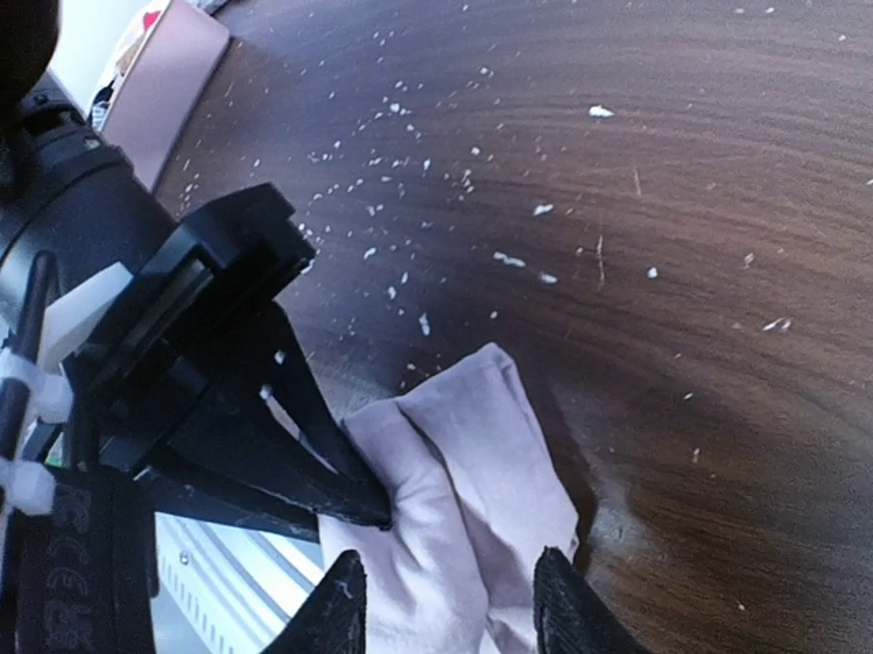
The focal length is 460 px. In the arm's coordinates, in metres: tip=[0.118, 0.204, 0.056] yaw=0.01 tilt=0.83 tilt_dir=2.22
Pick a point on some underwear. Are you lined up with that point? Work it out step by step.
Underwear: at (478, 470)
Spot straight below the gripper: (534, 531)
Error right in the image ~ -0.018 m
Error up in the image ~ 0.019 m
Image right, in the arm's axes = (cos(yaw), sin(yaw)) = (cos(0.01), sin(0.01)) = (1.000, 0.010)
Image up, in the arm's axes = (-sin(yaw), cos(yaw)) = (-0.010, 1.000)
Move = error right * image right + error up * image up = -0.018 * (1.000, 0.010) + 0.019 * (-0.010, 1.000) = (-0.018, 0.019) m
Target = tip + move = (0.118, 0.204) + (-0.018, 0.019) = (0.100, 0.223) m
Distance to move = sqrt((-0.018)**2 + 0.019**2) = 0.026 m
Lined up (within 0.02 m)? 0.026 >= 0.02, so no
